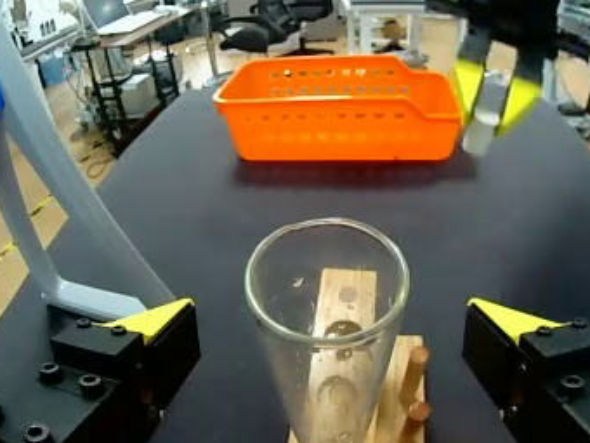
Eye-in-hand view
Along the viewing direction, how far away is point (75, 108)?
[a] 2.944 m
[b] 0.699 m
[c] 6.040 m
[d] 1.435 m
a
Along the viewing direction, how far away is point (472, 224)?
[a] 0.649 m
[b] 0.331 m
b
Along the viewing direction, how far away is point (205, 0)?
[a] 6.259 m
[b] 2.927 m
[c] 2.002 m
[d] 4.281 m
c
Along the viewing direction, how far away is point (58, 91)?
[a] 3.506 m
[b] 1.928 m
a
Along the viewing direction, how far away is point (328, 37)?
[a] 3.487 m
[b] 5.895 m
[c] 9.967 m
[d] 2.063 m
a
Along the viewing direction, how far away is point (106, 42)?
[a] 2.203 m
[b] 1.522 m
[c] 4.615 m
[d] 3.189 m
b
